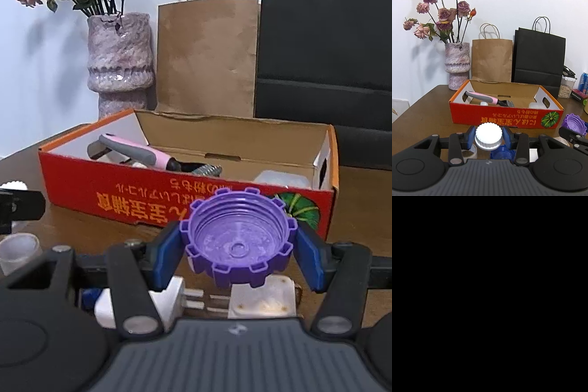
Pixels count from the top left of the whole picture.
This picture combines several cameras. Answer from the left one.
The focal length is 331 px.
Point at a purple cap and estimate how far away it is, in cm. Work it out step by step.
Location: (238, 237)
Opposite edges: (182, 237), (294, 237)
Apparent size = 294 − 182 = 112 px
Real size ≈ 4.5 cm
Depth = focal length × real size ÷ apparent size = 331 × 4.5 ÷ 112 = 13.3 cm
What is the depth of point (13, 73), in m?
0.78
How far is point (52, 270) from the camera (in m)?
0.08
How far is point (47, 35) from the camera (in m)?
0.71
